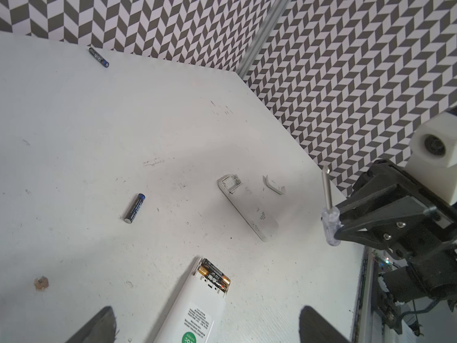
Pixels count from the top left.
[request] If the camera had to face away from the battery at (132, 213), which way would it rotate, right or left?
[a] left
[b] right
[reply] [b] right
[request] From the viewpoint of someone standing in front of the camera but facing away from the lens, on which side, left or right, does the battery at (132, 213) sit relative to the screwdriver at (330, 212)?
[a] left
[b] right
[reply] [a] left
